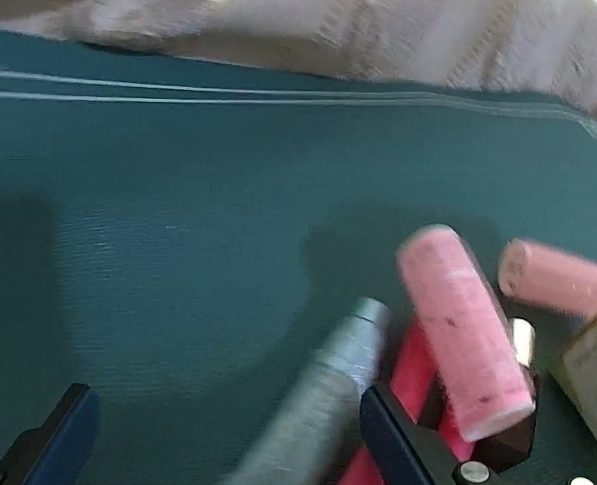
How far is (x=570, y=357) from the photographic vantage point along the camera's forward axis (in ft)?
0.445

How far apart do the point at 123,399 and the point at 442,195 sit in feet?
0.616

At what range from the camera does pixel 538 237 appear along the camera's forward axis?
0.212m

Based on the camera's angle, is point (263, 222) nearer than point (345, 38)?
Yes

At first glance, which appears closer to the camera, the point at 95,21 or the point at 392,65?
the point at 95,21

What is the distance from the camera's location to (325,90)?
0.288m

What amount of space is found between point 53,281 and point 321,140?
0.164 meters

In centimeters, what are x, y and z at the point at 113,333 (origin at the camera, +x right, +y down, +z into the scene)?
(-6.4, 3.1, 13.0)

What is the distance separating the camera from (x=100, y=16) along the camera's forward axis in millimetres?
214

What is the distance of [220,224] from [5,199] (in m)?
0.111

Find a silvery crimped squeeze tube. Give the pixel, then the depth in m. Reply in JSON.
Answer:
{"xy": [289, 449], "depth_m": 0.102}

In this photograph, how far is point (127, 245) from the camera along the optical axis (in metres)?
0.158

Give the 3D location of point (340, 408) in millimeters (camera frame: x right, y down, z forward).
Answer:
(14, 48, 114)

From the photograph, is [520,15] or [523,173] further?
[520,15]

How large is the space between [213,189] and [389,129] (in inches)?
5.20

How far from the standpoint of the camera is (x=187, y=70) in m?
0.267

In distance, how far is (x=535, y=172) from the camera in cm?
26.7

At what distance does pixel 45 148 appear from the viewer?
0.630ft
